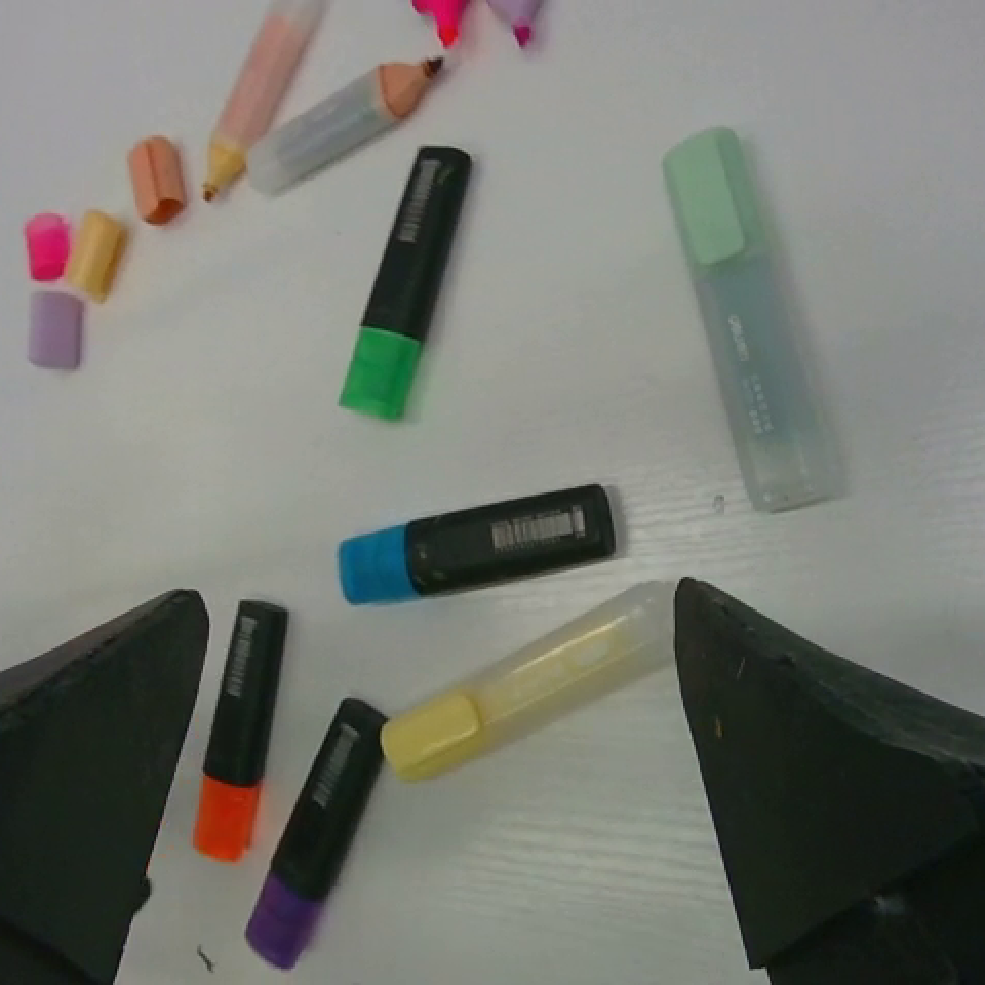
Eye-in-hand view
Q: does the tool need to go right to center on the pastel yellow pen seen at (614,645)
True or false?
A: True.
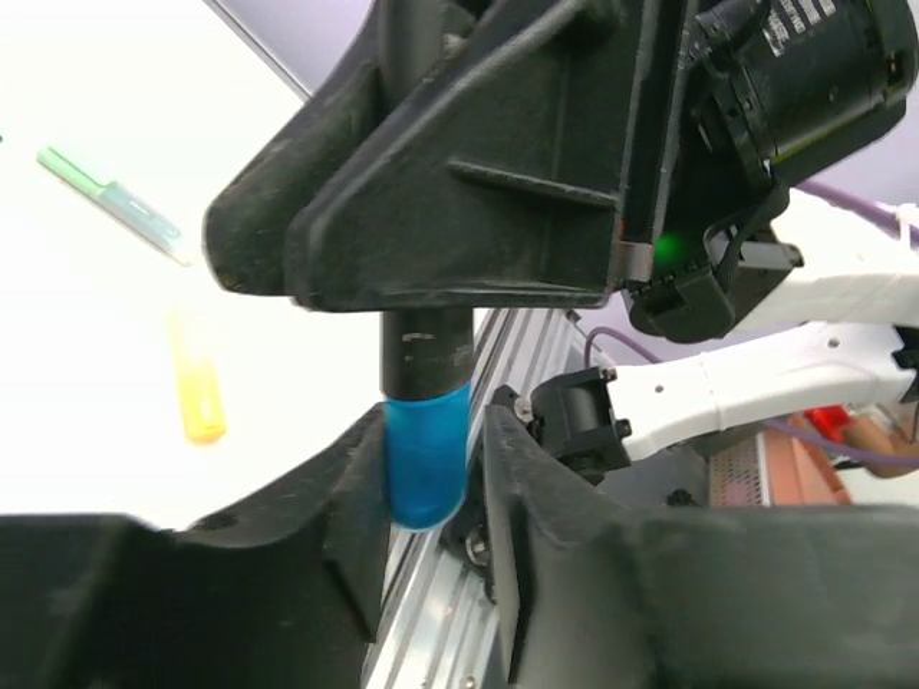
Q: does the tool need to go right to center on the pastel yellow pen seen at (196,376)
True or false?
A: False.
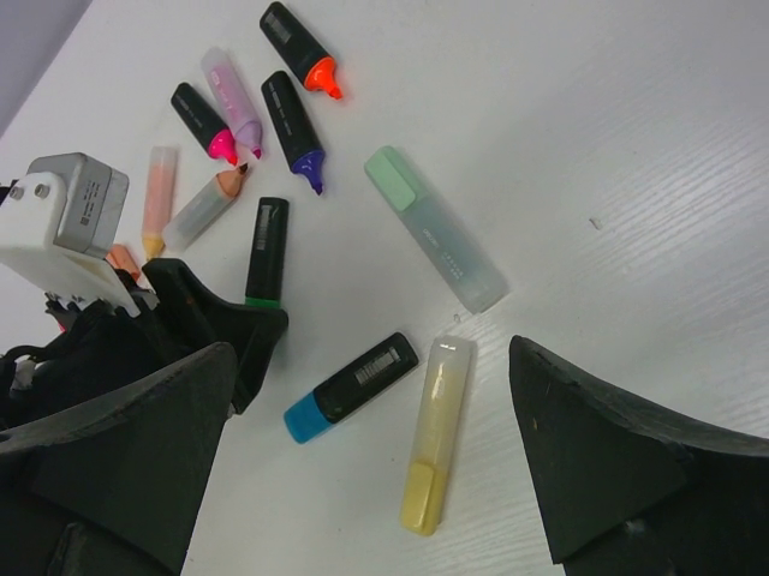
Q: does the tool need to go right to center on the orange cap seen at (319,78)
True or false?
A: False.
